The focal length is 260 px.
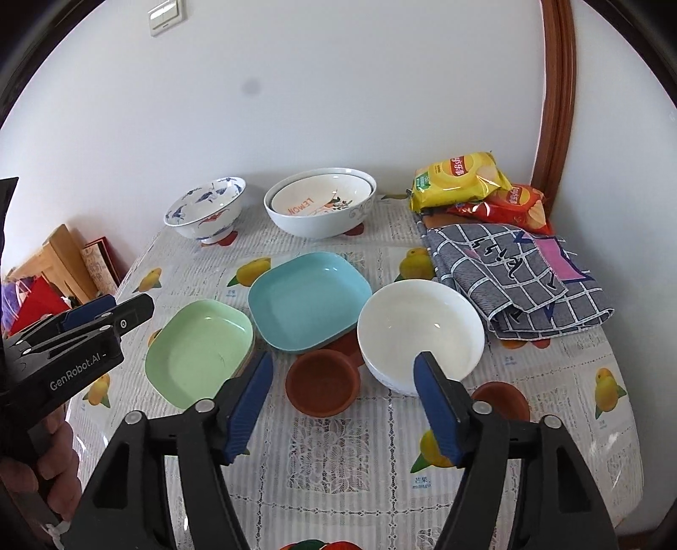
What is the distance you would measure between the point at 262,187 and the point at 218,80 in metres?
0.28

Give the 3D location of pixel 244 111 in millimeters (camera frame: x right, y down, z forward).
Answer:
(-202, -361, 412)

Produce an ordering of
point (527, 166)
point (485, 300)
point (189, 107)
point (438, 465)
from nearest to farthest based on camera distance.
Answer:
point (438, 465) → point (485, 300) → point (189, 107) → point (527, 166)

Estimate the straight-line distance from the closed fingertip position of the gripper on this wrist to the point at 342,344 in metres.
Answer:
0.16

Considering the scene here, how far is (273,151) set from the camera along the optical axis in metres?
0.48

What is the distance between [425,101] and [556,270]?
394 millimetres

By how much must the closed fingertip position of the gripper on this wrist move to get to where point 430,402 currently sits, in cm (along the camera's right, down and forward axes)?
(3.2, 0.7, -3.9)

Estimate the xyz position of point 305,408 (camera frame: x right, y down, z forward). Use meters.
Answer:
(-0.036, 0.110, 0.220)

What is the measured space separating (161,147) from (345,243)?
50.7cm

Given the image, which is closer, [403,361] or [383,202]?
[403,361]

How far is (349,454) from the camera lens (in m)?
0.21

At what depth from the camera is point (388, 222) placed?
1.497 ft

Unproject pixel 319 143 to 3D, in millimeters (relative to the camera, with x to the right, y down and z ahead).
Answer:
(-50, -296, 473)

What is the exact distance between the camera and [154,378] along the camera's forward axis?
0.24m

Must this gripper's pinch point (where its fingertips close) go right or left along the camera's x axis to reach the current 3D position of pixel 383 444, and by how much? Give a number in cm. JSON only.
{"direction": "right", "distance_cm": 3.6}

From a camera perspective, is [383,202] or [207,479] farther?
[383,202]

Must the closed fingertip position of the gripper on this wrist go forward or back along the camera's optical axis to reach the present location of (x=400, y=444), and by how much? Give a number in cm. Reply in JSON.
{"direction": "forward", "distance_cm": 8.4}

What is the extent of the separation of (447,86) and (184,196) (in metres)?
0.60

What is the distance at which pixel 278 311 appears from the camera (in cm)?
33.2

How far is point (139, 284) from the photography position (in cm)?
41.0

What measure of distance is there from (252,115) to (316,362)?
0.48 metres

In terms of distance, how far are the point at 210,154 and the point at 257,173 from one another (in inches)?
4.81

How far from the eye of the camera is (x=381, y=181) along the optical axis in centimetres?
53.1

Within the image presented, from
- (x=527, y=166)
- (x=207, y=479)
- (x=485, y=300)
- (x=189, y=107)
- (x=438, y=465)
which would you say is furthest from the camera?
(x=527, y=166)

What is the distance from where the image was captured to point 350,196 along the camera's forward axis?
481 millimetres

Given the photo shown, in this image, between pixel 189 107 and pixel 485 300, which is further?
pixel 189 107

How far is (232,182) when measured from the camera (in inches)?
19.26
